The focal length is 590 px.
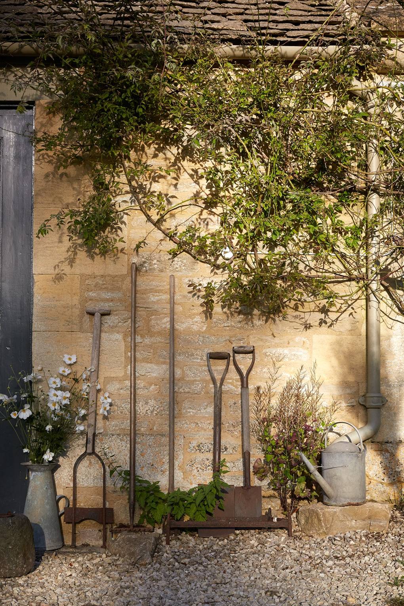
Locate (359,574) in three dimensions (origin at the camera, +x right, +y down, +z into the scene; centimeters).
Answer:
(87, 150, 324)

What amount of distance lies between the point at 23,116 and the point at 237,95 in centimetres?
157

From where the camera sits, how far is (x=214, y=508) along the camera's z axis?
3883 mm

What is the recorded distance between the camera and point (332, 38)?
13.8ft

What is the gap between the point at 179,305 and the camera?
420cm

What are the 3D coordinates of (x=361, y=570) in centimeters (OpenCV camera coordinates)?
(89, 150, 329)

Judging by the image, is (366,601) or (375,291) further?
(375,291)

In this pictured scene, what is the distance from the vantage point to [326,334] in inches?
167

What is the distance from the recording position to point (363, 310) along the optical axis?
4258mm

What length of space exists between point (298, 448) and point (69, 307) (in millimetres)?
1857

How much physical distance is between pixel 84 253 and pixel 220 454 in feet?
5.58

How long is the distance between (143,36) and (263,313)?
210cm

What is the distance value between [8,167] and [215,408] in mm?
2289

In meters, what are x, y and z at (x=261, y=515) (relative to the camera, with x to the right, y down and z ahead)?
(0.39, 1.42, 3.92)

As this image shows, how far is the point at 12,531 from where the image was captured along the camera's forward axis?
312 centimetres

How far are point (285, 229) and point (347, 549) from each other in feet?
6.96

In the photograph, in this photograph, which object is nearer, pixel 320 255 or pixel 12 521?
pixel 12 521

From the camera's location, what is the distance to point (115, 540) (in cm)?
363

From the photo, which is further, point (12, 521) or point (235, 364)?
point (235, 364)

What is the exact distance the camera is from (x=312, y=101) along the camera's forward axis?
418 centimetres

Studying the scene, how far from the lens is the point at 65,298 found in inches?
164
